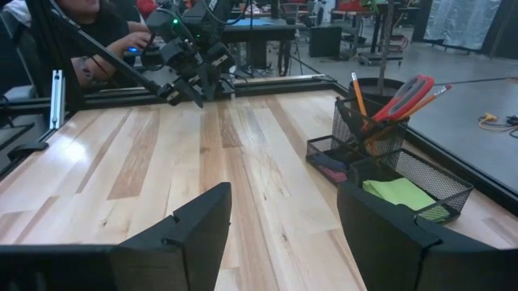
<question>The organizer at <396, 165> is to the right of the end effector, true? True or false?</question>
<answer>True.</answer>
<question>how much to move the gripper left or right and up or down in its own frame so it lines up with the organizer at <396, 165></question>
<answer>Right: 206 mm, down: 117 mm.</answer>
